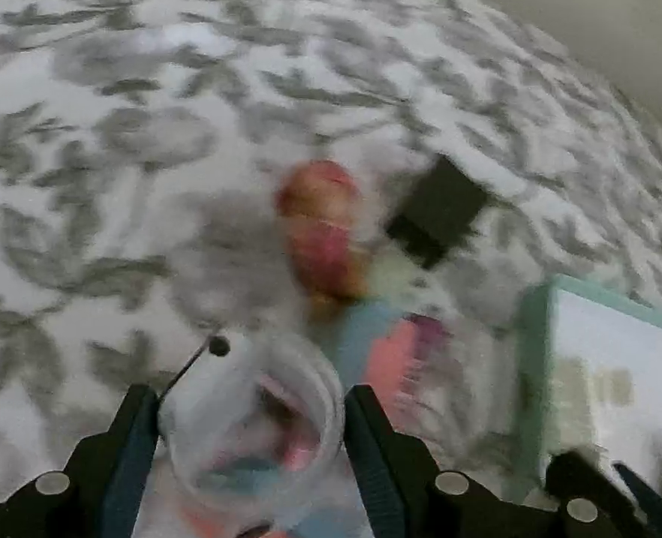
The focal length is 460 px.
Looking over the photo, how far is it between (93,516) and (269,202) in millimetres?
186

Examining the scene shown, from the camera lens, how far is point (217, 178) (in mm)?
228

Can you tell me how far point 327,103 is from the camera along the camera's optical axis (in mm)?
269

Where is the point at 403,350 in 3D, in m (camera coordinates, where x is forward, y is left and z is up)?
(0.201, -0.033, -0.036)

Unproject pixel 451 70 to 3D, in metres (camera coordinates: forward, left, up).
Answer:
(0.322, -0.097, 0.149)

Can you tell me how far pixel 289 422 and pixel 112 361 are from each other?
82 mm

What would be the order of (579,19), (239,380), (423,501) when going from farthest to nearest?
(579,19) → (239,380) → (423,501)

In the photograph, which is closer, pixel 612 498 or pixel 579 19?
pixel 612 498

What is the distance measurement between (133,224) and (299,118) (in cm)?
11.4

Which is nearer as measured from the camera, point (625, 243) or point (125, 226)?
point (125, 226)

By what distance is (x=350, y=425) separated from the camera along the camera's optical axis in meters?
0.11

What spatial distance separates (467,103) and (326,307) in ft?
0.66

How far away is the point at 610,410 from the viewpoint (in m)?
0.22

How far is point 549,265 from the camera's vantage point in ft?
0.92

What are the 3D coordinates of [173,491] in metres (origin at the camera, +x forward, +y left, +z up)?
(0.167, 0.062, -0.093)

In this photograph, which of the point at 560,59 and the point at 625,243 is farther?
the point at 560,59

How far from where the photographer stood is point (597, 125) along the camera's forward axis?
37.1 centimetres

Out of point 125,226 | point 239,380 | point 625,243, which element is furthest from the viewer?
point 625,243

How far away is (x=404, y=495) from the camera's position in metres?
0.07

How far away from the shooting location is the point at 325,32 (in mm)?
296

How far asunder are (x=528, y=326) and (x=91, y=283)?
22.9 centimetres

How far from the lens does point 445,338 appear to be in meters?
0.23

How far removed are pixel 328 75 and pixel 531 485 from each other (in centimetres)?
26.3
